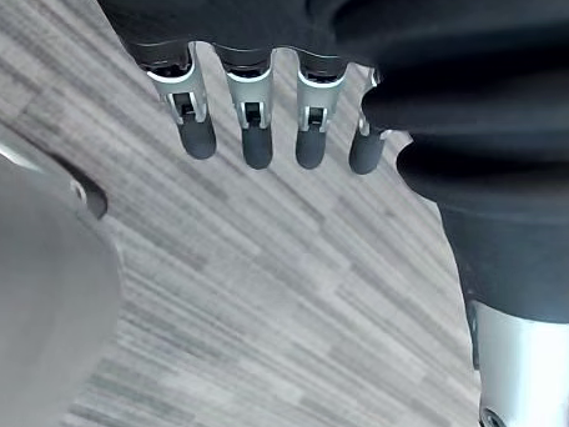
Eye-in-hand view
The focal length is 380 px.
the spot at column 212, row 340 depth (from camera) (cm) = 62.8
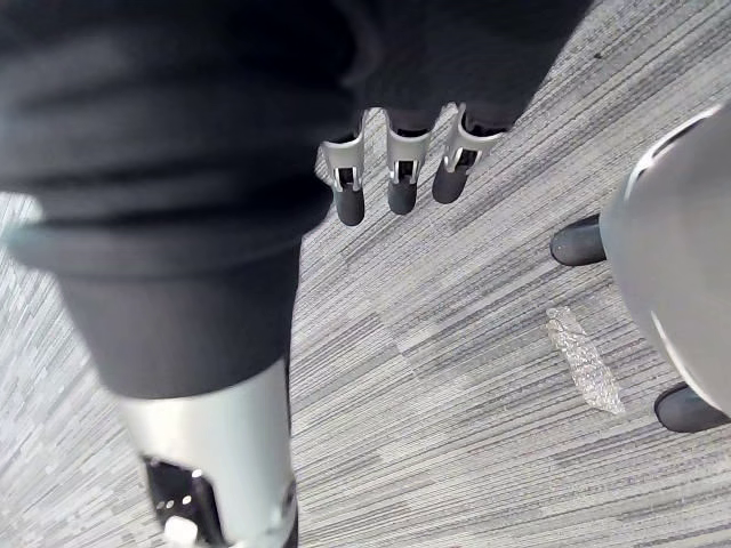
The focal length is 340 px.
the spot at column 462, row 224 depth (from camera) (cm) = 59.0
